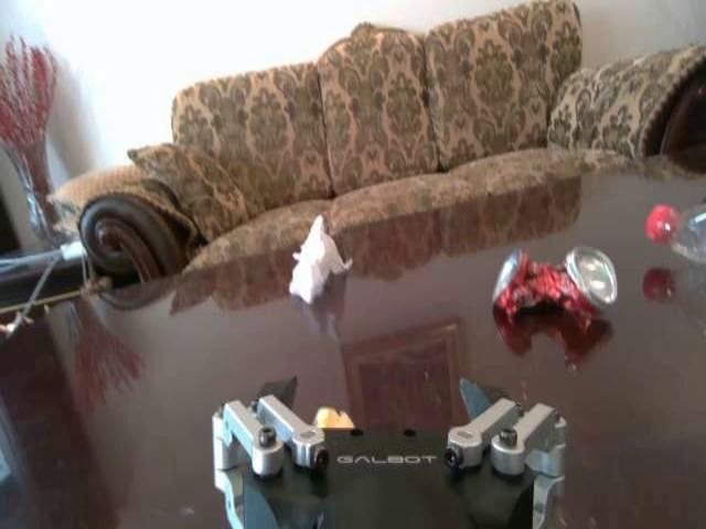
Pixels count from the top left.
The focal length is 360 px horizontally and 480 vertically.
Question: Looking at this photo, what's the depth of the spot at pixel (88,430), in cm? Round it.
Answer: 34

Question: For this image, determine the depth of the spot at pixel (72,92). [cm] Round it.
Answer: 191

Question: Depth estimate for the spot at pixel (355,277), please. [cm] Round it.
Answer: 58

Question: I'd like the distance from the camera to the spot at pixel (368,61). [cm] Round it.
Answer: 168

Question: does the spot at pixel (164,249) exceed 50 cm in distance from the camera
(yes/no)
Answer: Yes

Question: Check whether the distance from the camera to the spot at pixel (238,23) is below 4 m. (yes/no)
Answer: Yes

